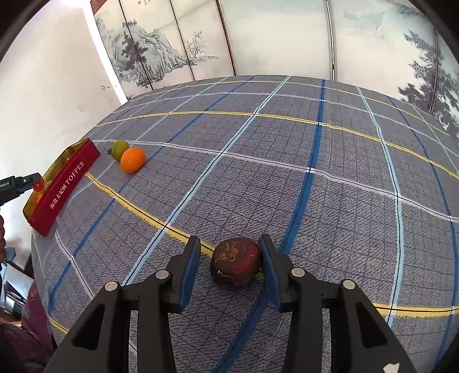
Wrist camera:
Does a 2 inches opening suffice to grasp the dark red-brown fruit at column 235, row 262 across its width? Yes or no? yes
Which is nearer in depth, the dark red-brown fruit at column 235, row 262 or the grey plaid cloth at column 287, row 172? dark red-brown fruit
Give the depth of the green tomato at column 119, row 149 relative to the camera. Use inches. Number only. 9.7
